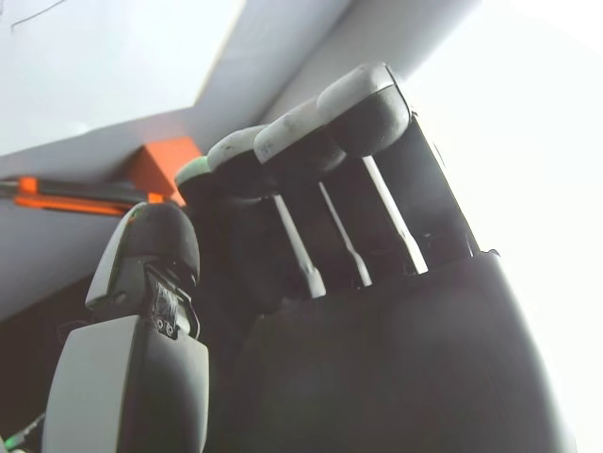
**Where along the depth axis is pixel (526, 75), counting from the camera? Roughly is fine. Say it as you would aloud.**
Thirty-four centimetres

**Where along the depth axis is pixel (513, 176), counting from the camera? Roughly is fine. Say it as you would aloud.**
Thirty-eight centimetres

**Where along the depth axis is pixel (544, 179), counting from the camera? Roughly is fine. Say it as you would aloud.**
Thirty-seven centimetres

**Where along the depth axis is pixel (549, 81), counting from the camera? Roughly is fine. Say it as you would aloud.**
Thirty-four centimetres

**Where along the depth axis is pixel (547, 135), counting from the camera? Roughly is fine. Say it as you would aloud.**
Thirty-six centimetres

